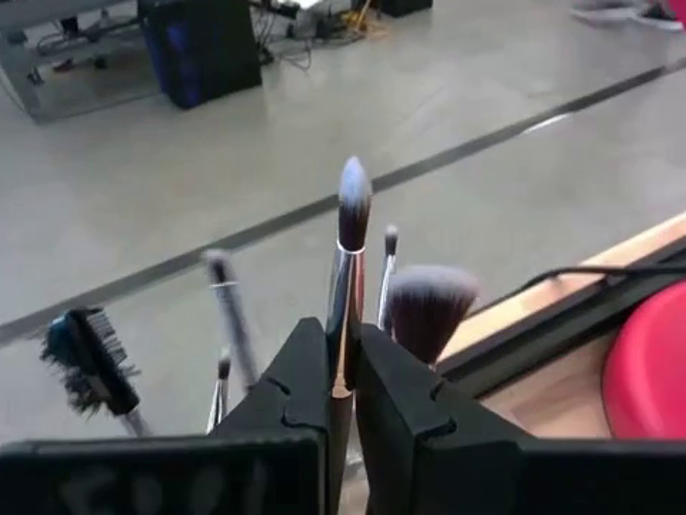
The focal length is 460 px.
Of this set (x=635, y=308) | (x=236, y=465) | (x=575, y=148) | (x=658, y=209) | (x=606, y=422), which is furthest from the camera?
(x=575, y=148)

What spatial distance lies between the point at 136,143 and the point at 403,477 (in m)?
2.25

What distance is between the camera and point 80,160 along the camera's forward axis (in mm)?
1960

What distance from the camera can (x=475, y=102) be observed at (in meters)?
2.08

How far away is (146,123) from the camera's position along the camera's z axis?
7.050 feet

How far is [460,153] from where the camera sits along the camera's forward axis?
1.83 metres

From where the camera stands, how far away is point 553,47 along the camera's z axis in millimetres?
2377

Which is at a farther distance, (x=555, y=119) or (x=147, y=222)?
(x=555, y=119)

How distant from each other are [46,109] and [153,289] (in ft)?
5.32

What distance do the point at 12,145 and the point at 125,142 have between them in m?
0.61

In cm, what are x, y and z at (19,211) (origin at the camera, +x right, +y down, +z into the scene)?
(-129.9, -18.7, 173.9)

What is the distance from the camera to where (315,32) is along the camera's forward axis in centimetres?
271.5

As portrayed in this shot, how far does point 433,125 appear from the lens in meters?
1.97

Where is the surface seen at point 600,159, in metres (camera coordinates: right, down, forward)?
(0.926, -0.353, 1.750)

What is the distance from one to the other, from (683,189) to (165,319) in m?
1.72

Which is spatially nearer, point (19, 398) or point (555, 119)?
point (19, 398)

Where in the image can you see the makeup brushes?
(392, 309)

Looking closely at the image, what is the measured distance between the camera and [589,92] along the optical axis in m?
2.07
